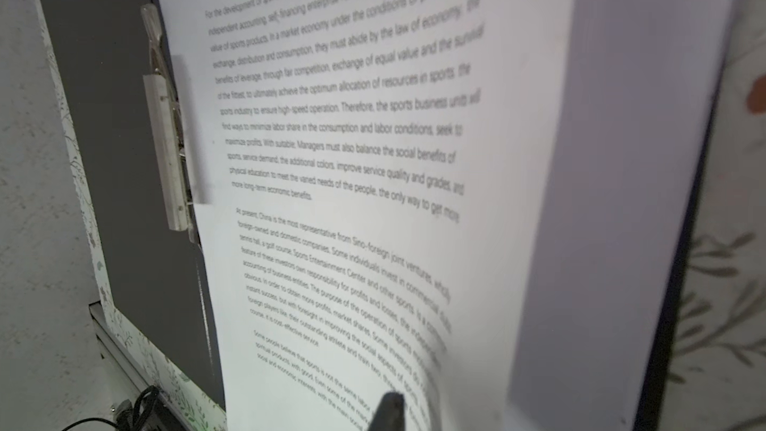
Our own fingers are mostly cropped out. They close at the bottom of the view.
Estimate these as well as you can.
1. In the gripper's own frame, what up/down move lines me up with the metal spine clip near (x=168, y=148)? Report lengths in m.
up by 0.04 m
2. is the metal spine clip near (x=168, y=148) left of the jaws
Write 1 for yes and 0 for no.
1
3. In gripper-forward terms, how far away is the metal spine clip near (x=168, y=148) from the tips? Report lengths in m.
0.10 m
